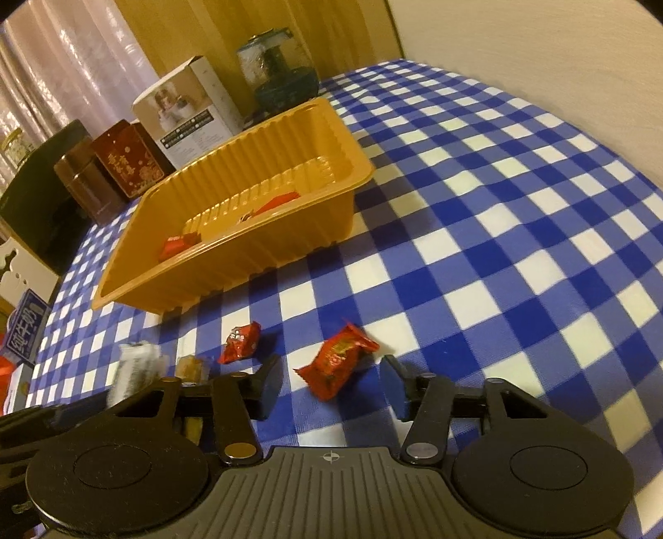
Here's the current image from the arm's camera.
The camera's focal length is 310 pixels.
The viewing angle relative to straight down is 45 degrees.
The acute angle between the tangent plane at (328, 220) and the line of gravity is 16 degrees.
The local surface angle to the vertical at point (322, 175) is 88 degrees.
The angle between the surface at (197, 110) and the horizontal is 89 degrees.
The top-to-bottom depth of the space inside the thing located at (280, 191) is 0.06m.
